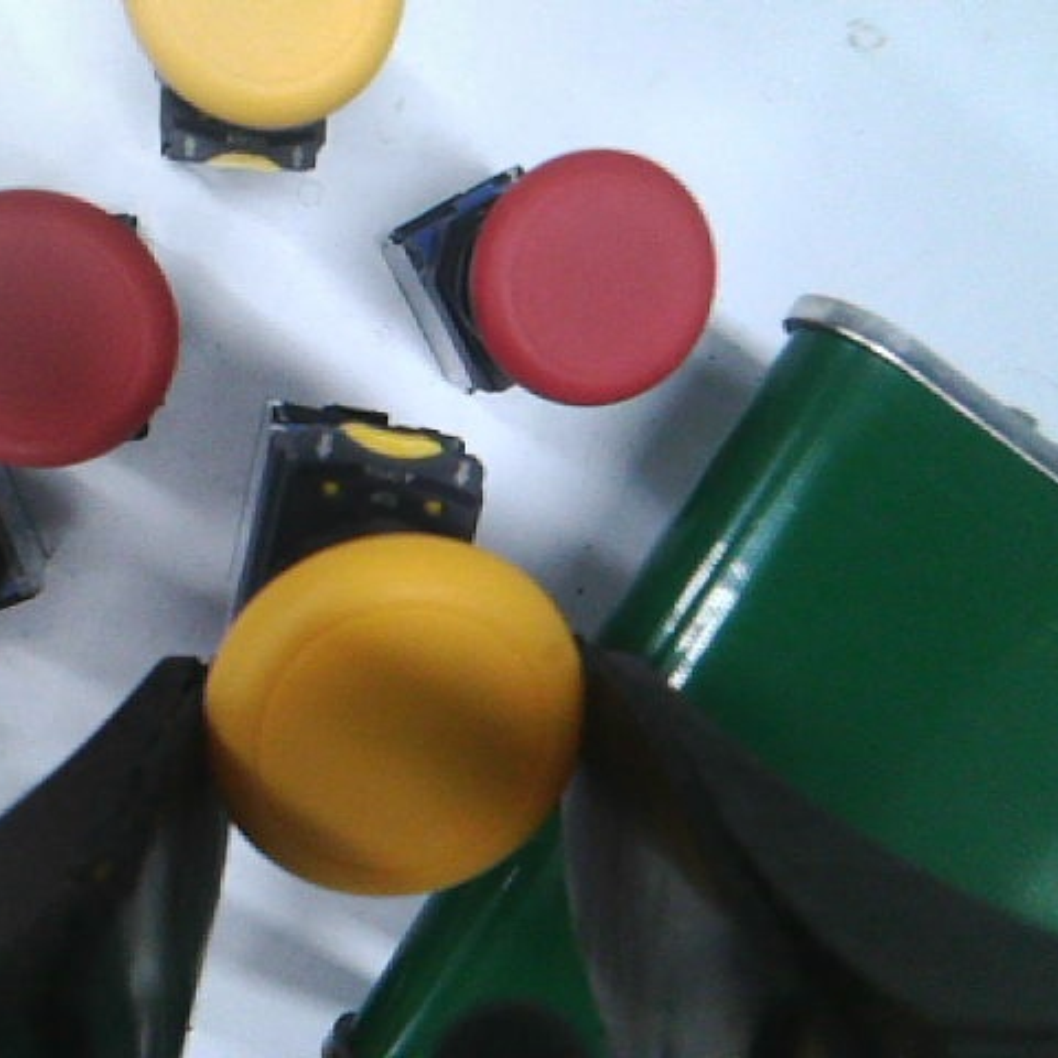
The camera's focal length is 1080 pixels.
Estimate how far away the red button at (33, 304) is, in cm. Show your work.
Actual size: about 3.7 cm
Endpoints: (33, 190), (33, 463)
Size in the image = 463 - 190 = 273 px
Distance = focal length * actual size / size in the image = 1080 * 3.7 / 273 = 14.6 cm
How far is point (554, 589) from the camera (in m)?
0.25
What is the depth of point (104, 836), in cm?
8.2
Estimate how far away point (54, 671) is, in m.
0.23
